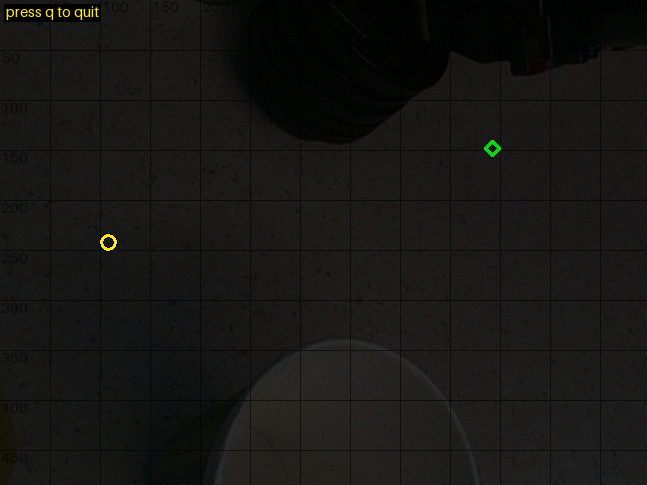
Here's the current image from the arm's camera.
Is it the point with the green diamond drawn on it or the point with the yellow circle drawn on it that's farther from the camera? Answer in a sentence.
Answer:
Of the pair the point with the green diamond drawn on it and the point with the yellow circle drawn on it, the one farther out is the point with the green diamond drawn on it.
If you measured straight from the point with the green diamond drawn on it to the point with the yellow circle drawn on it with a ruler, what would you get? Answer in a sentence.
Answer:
The point with the yellow circle drawn on it lies at a distance from the point with the green diamond drawn on it of about 25.4 cm.
